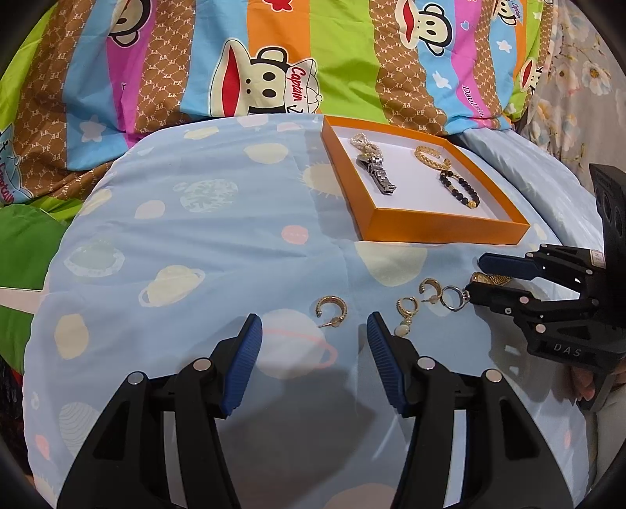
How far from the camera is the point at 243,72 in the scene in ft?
1.06

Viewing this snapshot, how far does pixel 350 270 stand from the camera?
0.501 ft

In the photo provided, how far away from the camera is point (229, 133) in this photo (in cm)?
27.2

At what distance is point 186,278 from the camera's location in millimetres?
135

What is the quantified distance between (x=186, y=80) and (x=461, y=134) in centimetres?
59.8

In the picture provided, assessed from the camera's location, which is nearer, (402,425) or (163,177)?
(402,425)

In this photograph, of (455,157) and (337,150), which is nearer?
(337,150)

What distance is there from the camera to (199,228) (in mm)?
162

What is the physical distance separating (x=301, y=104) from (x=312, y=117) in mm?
80

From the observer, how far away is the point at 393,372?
0.07 metres

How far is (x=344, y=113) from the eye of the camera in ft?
1.36

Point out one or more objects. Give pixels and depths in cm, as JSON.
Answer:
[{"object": "blue planet-print sheet", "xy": [196, 235], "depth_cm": 15.8}, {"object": "striped monkey-print bedding", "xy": [254, 78], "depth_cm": 33.0}]

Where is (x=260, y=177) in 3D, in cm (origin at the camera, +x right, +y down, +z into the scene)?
(-4.8, -7.1, 21.2)

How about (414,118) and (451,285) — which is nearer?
(451,285)

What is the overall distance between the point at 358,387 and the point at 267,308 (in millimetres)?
65

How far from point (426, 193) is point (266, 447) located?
263mm

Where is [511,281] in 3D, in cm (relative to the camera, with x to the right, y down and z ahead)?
(18.5, 2.5, 16.7)

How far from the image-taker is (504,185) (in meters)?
0.32
